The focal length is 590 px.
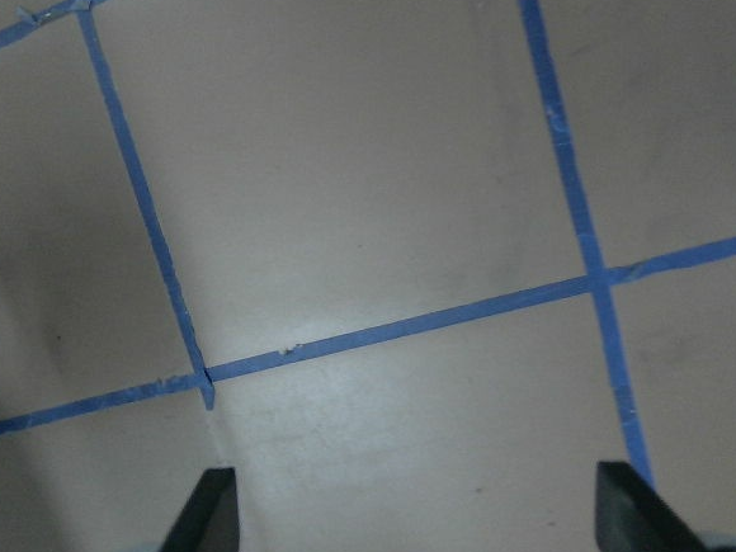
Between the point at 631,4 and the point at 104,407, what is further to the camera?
the point at 104,407

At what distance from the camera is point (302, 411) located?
37.3 cm

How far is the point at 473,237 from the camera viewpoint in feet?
1.09

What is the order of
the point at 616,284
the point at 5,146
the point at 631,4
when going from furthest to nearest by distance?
the point at 5,146 > the point at 616,284 > the point at 631,4

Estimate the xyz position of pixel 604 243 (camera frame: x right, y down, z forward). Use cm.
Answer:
(12.8, -1.8, 31.9)

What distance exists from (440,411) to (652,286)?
0.14 metres

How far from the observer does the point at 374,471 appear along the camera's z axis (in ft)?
1.22

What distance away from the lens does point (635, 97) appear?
0.30m

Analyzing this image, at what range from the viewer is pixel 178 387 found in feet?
1.27

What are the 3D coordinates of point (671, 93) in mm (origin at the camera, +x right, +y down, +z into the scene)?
(155, -93, 298)

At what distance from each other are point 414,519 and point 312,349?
125 millimetres

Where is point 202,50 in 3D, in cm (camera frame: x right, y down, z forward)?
(-9.5, -13.0, 33.8)

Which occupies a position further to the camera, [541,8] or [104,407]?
[104,407]

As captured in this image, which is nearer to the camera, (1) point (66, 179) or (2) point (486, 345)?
(2) point (486, 345)

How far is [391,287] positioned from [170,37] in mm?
194

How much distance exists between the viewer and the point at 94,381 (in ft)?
1.30

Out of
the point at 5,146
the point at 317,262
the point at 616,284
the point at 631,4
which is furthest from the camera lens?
the point at 5,146

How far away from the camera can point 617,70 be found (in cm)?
30.0

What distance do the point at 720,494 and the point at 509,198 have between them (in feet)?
0.68

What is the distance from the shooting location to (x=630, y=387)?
33.2 cm

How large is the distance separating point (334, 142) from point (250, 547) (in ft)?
0.90

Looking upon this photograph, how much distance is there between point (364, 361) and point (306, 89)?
162 millimetres

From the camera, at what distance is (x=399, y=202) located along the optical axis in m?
0.34
